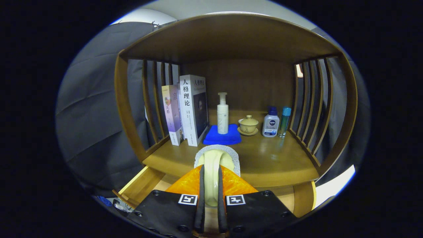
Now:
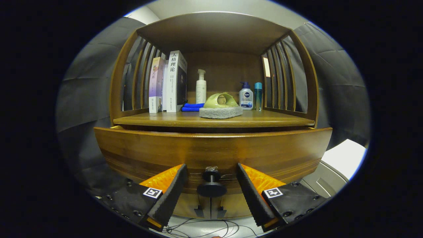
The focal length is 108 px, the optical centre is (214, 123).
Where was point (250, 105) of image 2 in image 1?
[274, 133]
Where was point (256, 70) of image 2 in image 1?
[287, 83]
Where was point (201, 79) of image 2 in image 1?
[222, 104]
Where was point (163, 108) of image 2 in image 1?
[185, 137]
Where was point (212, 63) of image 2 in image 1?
[235, 75]
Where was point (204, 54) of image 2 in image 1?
[224, 63]
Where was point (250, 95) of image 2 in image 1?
[276, 123]
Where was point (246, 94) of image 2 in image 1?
[272, 121]
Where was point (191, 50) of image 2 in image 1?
[207, 59]
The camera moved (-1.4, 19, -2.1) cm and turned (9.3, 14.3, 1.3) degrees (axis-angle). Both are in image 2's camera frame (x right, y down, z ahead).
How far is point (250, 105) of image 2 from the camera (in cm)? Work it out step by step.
Match in image 1: (274, 133)
Lens distortion: too large to triangulate
Estimated depth ≈ 43.4 cm
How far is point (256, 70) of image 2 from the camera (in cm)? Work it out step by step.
Match in image 1: (287, 83)
Lens distortion: too large to triangulate
Estimated depth ≈ 47.8 cm
